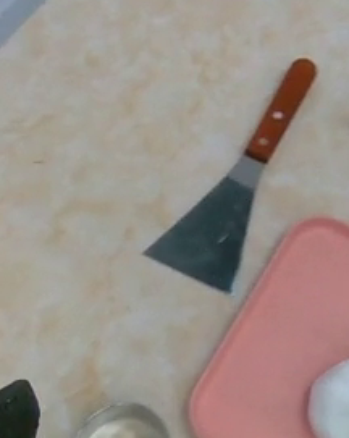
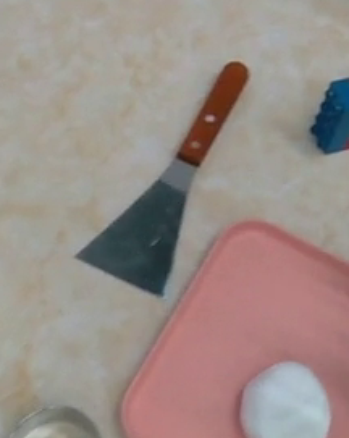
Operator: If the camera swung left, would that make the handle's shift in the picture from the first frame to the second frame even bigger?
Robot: no
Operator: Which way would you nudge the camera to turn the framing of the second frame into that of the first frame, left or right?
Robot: left
